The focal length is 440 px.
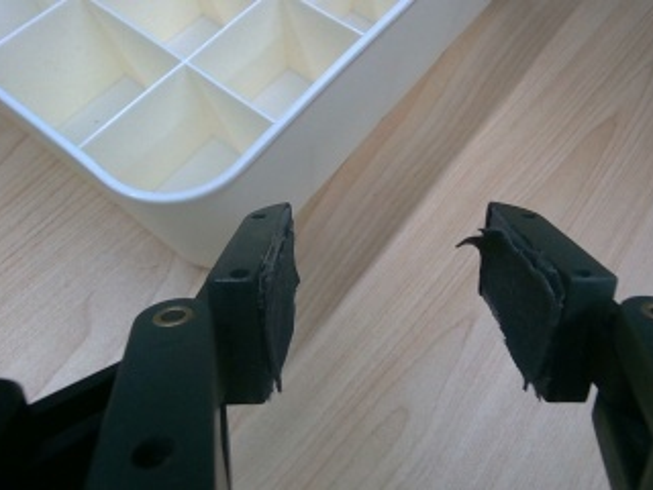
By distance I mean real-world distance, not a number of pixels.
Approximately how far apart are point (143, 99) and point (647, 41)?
283mm

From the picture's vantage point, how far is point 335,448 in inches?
6.74

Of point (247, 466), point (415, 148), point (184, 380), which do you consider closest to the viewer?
point (184, 380)

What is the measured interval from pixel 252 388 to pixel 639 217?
0.21m

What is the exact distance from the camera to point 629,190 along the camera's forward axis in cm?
21.3

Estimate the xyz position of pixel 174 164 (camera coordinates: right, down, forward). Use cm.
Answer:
(-7.0, -3.8, 21.2)

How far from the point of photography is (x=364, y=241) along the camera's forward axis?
0.20 metres

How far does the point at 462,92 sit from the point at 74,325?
0.22 meters

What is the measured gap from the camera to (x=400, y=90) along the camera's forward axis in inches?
8.72

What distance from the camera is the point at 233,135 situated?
0.20 m

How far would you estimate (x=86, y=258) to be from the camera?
20.3 cm

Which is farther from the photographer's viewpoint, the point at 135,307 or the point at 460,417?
the point at 135,307

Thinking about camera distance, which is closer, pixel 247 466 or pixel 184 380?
pixel 184 380

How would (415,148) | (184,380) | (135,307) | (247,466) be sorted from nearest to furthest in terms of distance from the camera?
(184,380) < (247,466) < (135,307) < (415,148)

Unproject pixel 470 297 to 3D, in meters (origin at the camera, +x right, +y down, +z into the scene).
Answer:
(0.064, 0.023, 0.193)

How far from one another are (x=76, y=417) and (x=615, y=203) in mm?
235

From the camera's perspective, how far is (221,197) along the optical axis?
13.2 centimetres

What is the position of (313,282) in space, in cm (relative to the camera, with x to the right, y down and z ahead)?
(-0.5, 1.7, 19.7)

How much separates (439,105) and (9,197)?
0.709 feet

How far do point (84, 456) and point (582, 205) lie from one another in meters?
0.22

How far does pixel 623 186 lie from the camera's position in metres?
0.21

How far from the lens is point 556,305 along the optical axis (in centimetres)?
7.4

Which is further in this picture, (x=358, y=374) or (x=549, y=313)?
(x=358, y=374)
